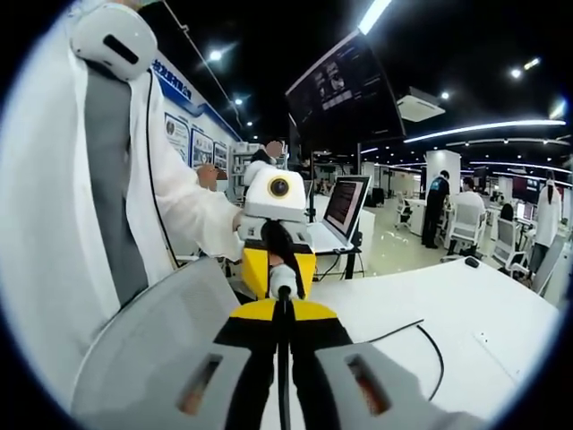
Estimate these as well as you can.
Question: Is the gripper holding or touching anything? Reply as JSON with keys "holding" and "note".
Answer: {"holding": null, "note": "no object clearly held in the jaws"}

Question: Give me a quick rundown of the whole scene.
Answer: It's a fisheye view of a busy open office or lab with a dark ceiling, strip lights and white desks. On the left, someone in a white coat is close to the camera, next to a white, black and yellow device with a round lens. There's an open laptop and a big dark screen behind it, and several people are standing or sitting around the desks on the right.

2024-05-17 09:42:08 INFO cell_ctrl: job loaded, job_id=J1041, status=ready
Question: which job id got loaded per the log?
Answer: J1041

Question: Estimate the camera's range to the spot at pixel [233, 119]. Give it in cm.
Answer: Its depth is about 364.3 centimetres.

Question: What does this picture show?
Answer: A wide-angle view from a gripper camera in an office-like lab, with a person in a white coat close by on the left and other people around white desks in the background.

